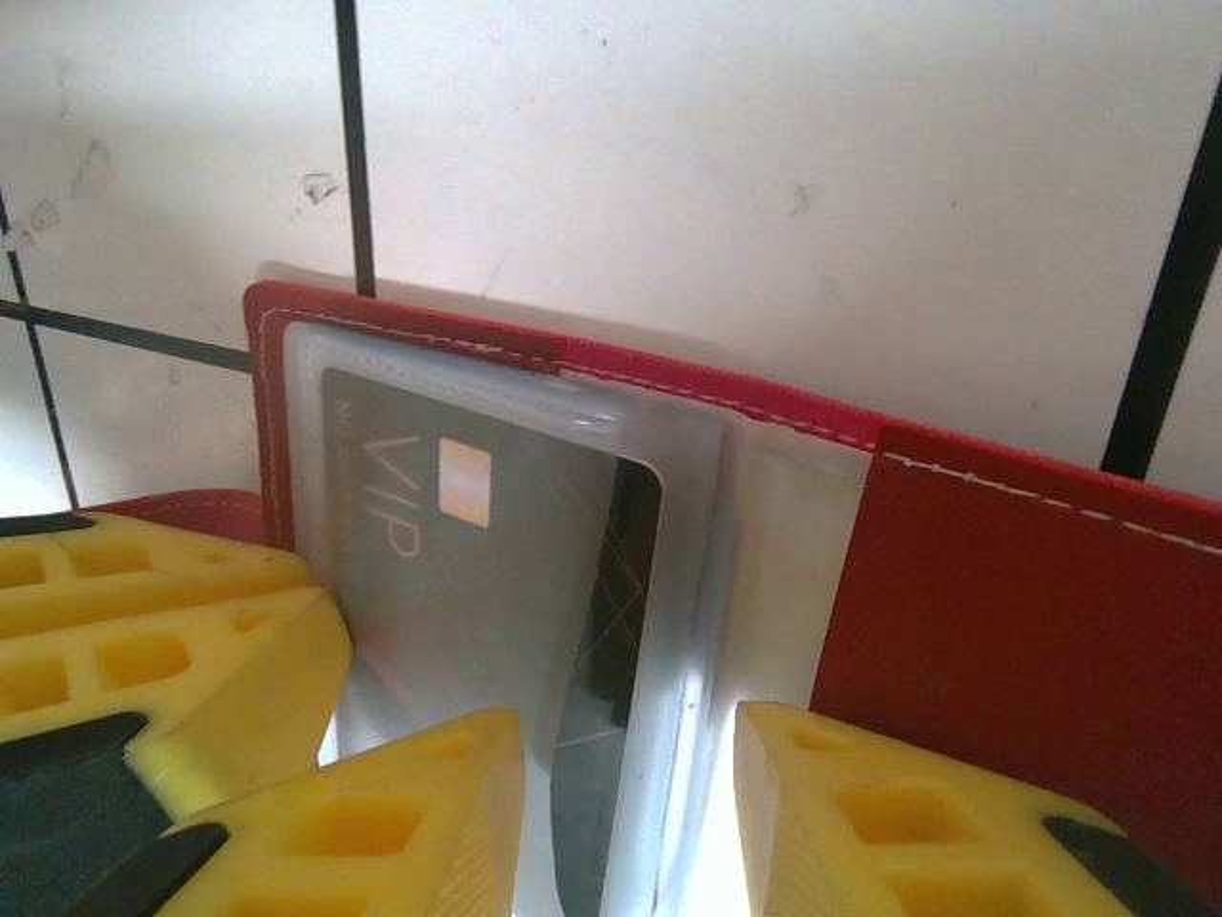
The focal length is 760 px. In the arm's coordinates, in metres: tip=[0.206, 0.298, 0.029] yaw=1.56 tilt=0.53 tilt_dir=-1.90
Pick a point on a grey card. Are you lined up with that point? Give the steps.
Grey card: pixel (478, 575)
Going straight down, the gripper lands at: (644, 724)
Error right in the image ≈ -0.025 m
Error up in the image ≈ 0.016 m
Image right, in the arm's axes = (cos(yaw), sin(yaw)) = (cos(1.56), sin(1.56)) = (0.011, 1.000)
Image up, in the arm's axes = (-sin(yaw), cos(yaw)) = (-1.000, 0.011)
Move = error right · image right + error up · image up = -0.025 · (0.011, 1.000) + 0.016 · (-1.000, 0.011) = (-0.016, -0.025) m
Goal = tip + move = (0.206, 0.298) + (-0.016, -0.025) = (0.190, 0.273) m
Distance to move = √((-0.016)² + (-0.025)²) = 0.030 m
Lined up (within 0.02 m)? 0.030 ≥ 0.02, so no
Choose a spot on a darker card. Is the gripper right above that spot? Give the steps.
Darker card: pixel (621, 593)
Going straight down, the gripper lands at: (644, 724)
Error right in the image ≈ -0.003 m
Error up in the image ≈ 0.019 m
Image right, in the arm's axes = (cos(yaw), sin(yaw)) = (cos(1.56), sin(1.56)) = (0.011, 1.000)
Image up, in the arm's axes = (-sin(yaw), cos(yaw)) = (-1.000, 0.011)
Move = error right · image right + error up · image up = -0.003 · (0.011, 1.000) + 0.019 · (-1.000, 0.011) = (-0.019, -0.003) m
Goal = tip + move = (0.206, 0.298) + (-0.019, -0.003) = (0.187, 0.295) m
Distance to move = √((-0.019)² + (-0.003)²) = 0.019 m
Lined up (within 0.02 m)? 0.019 < 0.02, so yes
